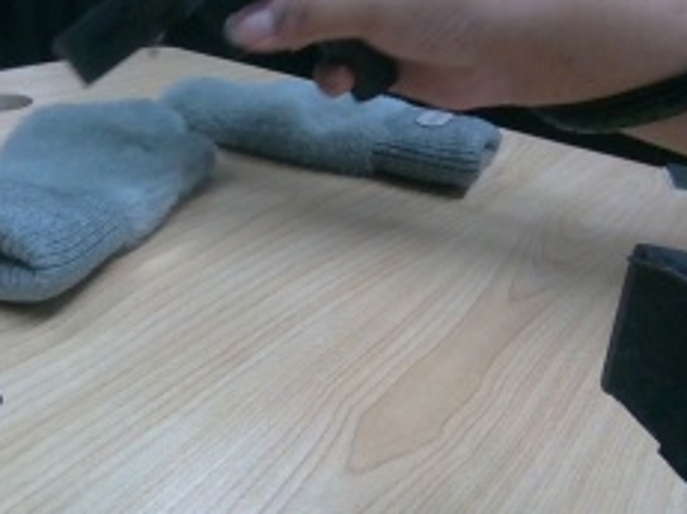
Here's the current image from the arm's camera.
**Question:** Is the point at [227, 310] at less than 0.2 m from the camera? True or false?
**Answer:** False

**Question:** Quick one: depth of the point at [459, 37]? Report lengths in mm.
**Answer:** About 265 mm

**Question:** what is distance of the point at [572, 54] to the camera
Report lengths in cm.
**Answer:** About 26.4 cm

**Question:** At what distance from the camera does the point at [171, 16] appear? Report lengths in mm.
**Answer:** About 254 mm

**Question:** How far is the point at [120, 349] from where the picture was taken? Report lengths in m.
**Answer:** About 0.222 m

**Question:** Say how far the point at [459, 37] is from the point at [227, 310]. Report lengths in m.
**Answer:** About 0.143 m

